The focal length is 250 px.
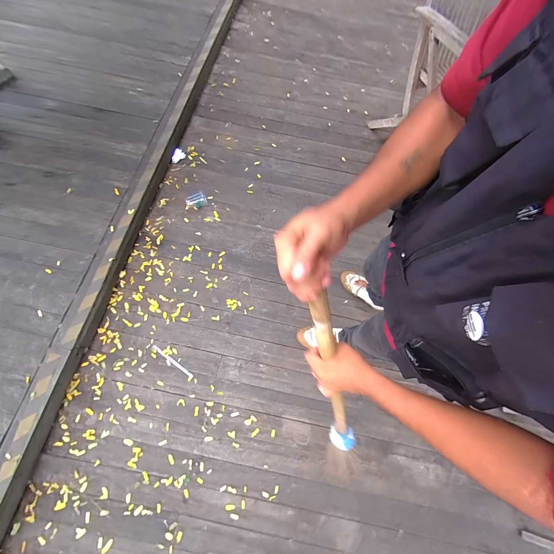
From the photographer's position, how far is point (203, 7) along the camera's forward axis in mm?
1818

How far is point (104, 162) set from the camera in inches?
54.41

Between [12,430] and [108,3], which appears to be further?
[108,3]

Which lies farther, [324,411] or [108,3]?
[108,3]

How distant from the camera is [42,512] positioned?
974 millimetres

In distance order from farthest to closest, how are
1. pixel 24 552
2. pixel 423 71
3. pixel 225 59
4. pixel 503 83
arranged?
1. pixel 225 59
2. pixel 423 71
3. pixel 24 552
4. pixel 503 83

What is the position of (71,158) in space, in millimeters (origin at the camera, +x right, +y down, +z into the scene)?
(-1123, -642, 1388)

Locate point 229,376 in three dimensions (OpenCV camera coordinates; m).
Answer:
(-0.218, 0.456, 1.153)

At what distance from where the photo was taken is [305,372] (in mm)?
1177

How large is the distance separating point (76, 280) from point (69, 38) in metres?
1.74

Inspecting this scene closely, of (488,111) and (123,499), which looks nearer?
(488,111)

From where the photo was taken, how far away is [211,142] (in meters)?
1.58

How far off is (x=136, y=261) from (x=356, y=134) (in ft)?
5.19

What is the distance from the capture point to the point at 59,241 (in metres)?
1.22

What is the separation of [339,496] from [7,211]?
2035 mm

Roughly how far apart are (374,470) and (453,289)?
3.748ft

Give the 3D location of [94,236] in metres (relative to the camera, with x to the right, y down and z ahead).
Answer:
(-0.903, -0.200, 1.248)

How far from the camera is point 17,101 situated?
151.8cm

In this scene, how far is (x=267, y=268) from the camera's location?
51.95 inches

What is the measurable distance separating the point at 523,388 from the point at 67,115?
215.7cm

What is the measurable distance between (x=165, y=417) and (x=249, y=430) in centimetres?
37.2

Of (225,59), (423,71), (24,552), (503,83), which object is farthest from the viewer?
(225,59)

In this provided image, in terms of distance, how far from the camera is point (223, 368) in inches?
45.82
